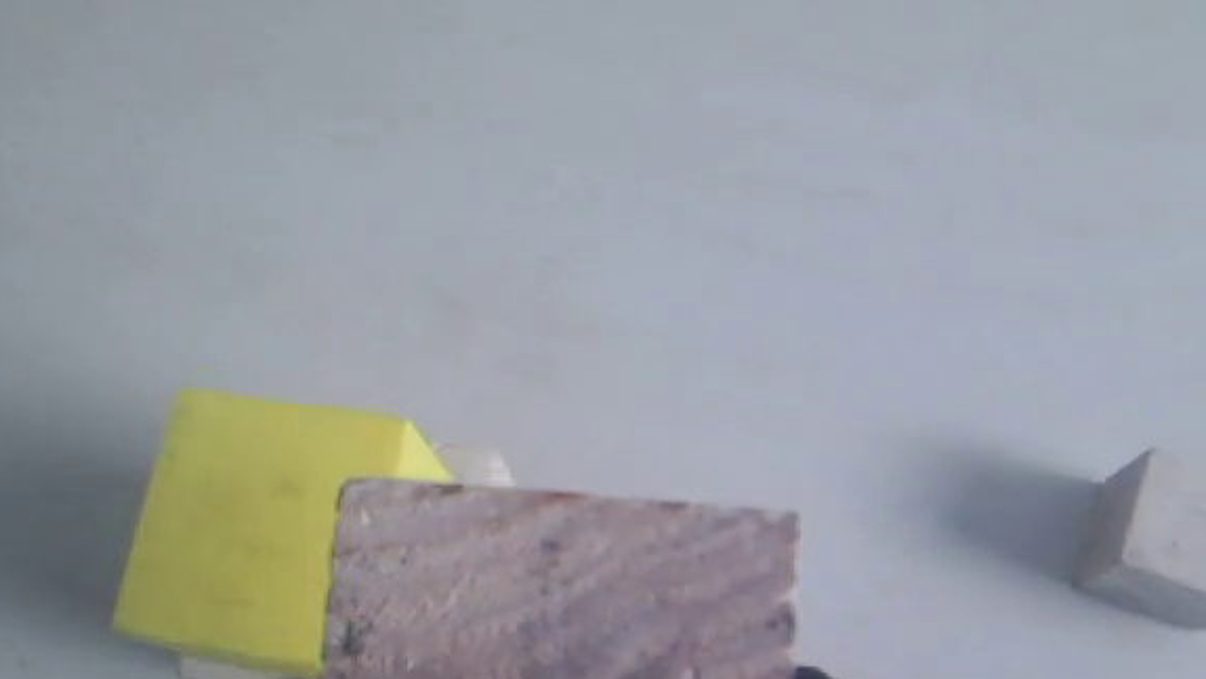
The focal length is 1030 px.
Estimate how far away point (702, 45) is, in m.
0.426
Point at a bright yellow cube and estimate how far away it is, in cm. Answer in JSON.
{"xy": [227, 577], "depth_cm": 23.7}
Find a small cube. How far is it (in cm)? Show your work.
Position in the image: (1144, 562)
Edges: (1138, 610), (1180, 458)
Size in pixels = √((1180 - 1138)² + (610 - 458)²) = 158 px
True size ≈ 5.1 cm
Depth = focal length × true size / size in pixels = 1030 × 5.1 / 158 = 33.2 cm
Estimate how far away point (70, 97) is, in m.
0.453
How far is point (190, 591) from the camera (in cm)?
23.7
